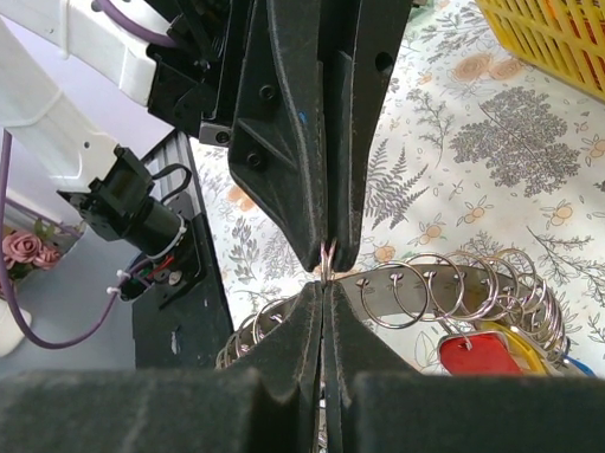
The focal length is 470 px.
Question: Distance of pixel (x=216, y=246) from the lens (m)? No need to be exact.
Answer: Approximately 0.54 m

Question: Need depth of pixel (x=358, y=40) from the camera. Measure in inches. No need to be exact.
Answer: Approximately 7 in

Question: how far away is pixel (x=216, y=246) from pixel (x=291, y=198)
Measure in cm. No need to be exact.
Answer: Approximately 39 cm

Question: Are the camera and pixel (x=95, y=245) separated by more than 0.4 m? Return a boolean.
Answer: True

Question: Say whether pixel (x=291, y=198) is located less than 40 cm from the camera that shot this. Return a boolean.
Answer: True

